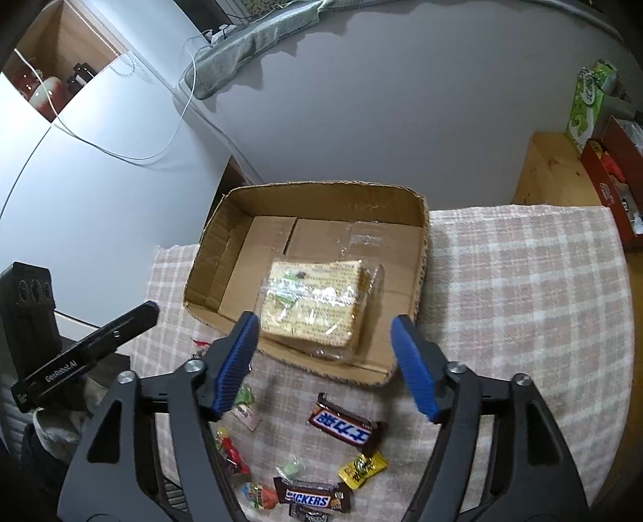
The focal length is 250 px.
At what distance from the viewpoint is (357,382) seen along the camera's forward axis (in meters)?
0.156

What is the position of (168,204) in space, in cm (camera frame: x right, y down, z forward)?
(-38.0, -12.2, 52.0)

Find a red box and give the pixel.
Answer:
(615, 176)

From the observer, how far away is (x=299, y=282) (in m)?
0.238

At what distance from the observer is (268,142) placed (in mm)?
688

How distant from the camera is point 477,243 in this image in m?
0.217

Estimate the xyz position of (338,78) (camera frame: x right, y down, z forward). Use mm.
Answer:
(37, -409, 475)

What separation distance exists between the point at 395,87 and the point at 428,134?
0.578ft

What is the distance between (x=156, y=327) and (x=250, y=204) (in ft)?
0.941

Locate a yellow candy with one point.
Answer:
[361,470]

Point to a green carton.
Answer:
[586, 105]

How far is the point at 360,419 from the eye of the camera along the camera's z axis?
0.620 ft

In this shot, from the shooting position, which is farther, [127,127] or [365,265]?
[127,127]

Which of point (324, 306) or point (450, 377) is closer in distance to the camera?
point (450, 377)

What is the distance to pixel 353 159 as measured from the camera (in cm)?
72.4

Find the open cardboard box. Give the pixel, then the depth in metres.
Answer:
(321, 188), 0.252 metres

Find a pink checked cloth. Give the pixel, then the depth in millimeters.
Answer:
(522, 301), 176 millimeters

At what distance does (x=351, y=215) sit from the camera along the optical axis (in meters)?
0.272

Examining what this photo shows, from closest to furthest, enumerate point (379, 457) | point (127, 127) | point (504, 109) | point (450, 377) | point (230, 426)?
point (450, 377) → point (379, 457) → point (230, 426) → point (127, 127) → point (504, 109)

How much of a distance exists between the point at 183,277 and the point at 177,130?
432 millimetres

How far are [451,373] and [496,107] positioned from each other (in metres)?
0.690

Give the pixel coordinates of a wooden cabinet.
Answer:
(554, 172)

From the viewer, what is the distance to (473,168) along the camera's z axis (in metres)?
0.661
